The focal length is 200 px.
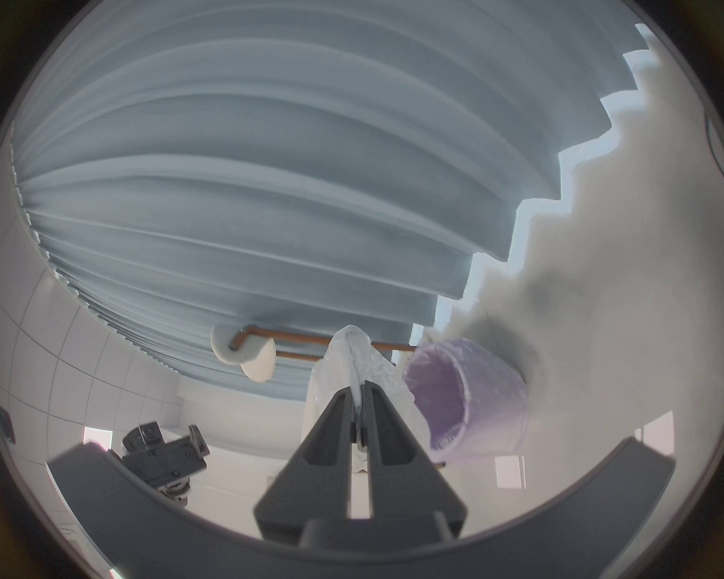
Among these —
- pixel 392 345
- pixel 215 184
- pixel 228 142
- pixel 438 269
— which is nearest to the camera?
pixel 228 142

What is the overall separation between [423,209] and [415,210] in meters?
0.021

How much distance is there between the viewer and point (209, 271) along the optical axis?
508 mm

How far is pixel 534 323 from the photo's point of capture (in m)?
0.369

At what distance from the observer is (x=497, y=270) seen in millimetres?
506

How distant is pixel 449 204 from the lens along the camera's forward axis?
39.0 cm

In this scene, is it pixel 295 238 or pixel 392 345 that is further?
pixel 392 345

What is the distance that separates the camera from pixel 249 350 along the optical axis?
49.6 cm

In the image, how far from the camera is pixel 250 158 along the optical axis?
0.271 m

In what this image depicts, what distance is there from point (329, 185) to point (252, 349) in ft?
1.551

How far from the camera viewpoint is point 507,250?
0.462 metres

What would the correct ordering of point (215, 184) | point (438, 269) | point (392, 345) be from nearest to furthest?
1. point (215, 184)
2. point (438, 269)
3. point (392, 345)

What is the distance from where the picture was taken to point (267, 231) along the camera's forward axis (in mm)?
420

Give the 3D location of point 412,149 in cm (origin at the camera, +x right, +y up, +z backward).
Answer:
(9.8, 26.9, -32.2)

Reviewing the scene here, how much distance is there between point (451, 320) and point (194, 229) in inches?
32.34

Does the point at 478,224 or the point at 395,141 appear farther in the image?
the point at 478,224

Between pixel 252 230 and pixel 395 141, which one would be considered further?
pixel 252 230

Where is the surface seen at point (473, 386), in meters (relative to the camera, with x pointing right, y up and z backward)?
(0.190, -0.164, -0.283)

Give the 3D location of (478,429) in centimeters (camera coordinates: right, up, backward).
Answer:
(20.4, -24.3, -26.3)

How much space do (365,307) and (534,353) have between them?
19.51 inches

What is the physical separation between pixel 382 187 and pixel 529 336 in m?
0.477

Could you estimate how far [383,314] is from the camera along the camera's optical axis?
668 millimetres

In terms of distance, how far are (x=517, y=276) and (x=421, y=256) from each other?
0.272 meters
